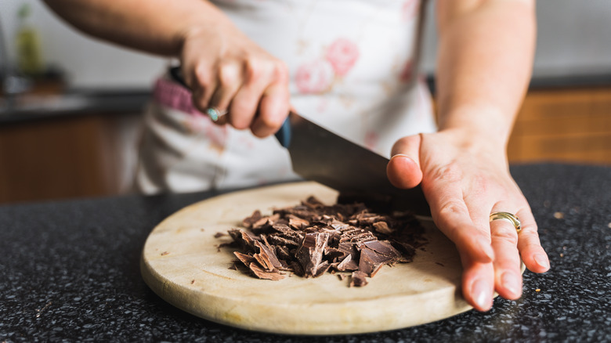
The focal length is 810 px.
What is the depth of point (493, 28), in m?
0.85
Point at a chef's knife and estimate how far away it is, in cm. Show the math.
Position in the image: (339, 161)
Opposite edges: (170, 70), (428, 211)
Size in pixels = sqrt((428 - 170)^2 + (211 - 70)^2) = 294 px
Physical size: about 26.7 cm
Depth = focal length * physical size / size in pixels = 810 * 26.7 / 294 = 73.6 cm
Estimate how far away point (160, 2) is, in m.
0.77
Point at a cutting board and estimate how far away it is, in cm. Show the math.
Position in the image: (291, 297)
Opposite edges: (143, 252), (465, 301)
Size in pixels = sqrt((465 - 143)^2 + (301 - 252)^2) = 326 px
Physical size: about 22.1 cm
Depth = focal length * physical size / size in pixels = 810 * 22.1 / 326 = 54.9 cm
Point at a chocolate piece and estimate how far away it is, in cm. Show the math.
Position in the image: (312, 252)
Opposite edges: (305, 276), (317, 232)
Size in pixels = sqrt((317 - 305)^2 + (276 - 232)^2) = 46 px
Physical size: about 3.2 cm
Depth = focal length * physical size / size in pixels = 810 * 3.2 / 46 = 56.3 cm
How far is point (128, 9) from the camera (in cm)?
77.7
